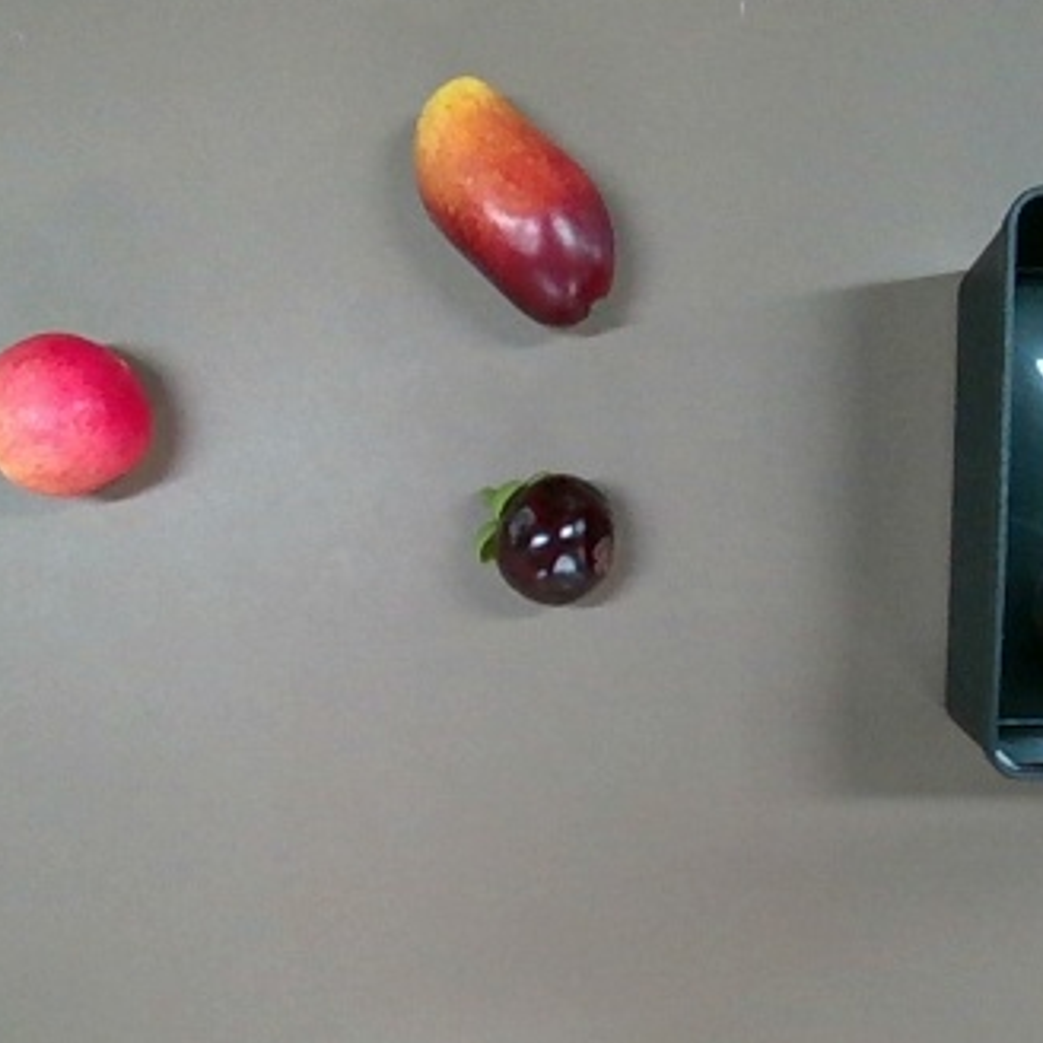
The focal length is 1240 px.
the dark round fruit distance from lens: 0.57 metres
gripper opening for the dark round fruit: 0.06 metres
